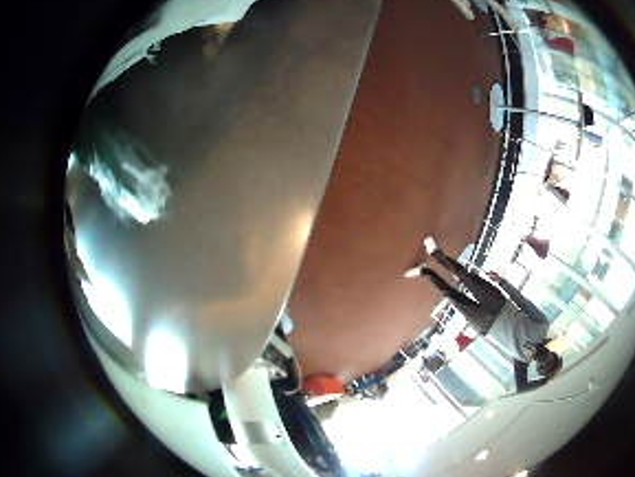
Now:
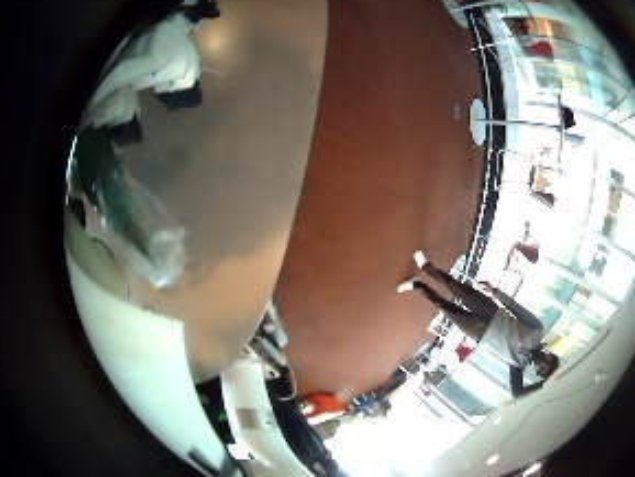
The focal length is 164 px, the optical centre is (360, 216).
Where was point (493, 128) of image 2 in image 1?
[511, 115]
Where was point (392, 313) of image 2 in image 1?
[397, 297]
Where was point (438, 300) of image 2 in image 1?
[445, 287]
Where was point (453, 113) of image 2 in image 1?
[473, 96]
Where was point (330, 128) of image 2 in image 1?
hidden
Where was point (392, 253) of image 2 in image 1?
[402, 236]
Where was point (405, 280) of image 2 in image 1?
[413, 265]
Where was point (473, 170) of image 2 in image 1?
[489, 157]
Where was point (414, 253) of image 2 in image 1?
[424, 239]
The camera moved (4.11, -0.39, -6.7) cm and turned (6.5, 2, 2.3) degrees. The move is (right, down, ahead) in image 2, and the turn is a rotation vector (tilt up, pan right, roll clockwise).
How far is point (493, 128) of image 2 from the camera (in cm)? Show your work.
In image 1: (511, 115)
Lens distortion: too large to triangulate
Depth by eye ≈ 173.4 cm
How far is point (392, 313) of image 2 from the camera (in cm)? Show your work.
In image 1: (397, 297)
Lens distortion: too large to triangulate
Depth by eye ≈ 188.3 cm
